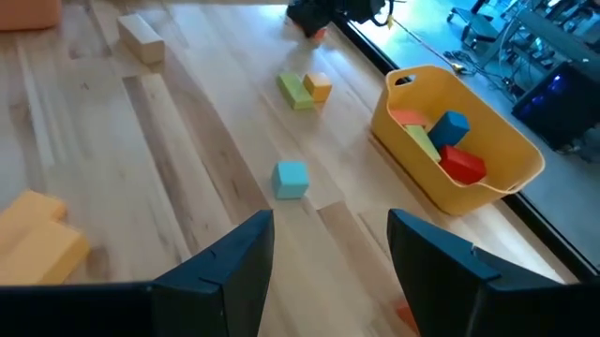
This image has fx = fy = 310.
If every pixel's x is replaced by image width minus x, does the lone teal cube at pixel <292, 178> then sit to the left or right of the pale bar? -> left
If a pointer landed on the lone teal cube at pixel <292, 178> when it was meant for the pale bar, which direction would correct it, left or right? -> left
